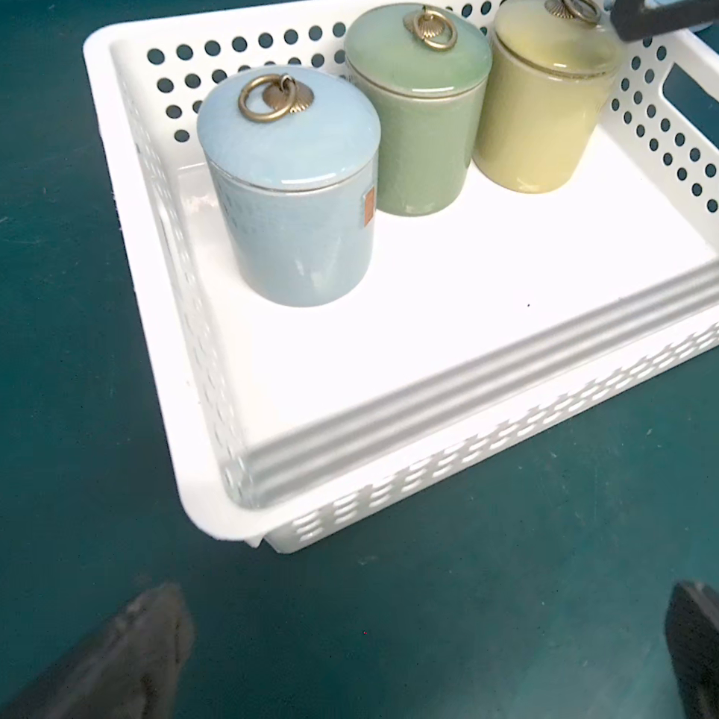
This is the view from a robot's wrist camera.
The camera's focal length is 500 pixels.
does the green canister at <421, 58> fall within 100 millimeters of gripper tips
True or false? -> False.
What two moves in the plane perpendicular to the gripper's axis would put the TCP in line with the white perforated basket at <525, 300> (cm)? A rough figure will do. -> Right 5 centimeters and down 4 centimeters.
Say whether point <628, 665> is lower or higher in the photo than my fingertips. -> Lower.
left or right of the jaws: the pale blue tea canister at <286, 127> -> Left.
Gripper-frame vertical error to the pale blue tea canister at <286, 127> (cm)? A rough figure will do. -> Up 6 centimeters.
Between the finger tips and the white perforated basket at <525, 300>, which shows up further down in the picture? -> The finger tips.
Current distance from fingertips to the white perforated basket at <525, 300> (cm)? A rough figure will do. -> 20 centimeters.
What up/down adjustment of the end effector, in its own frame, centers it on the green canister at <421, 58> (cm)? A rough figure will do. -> Up 8 centimeters.
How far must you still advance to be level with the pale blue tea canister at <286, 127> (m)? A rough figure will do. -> 0.15 meters.
